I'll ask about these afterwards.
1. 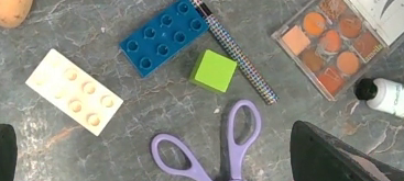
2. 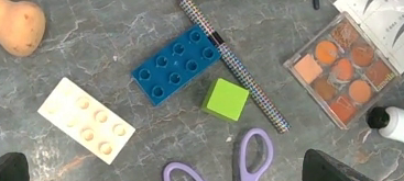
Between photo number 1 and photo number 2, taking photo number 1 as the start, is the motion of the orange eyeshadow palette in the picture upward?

no

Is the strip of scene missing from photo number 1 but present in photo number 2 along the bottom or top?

top

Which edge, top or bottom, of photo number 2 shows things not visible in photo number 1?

top

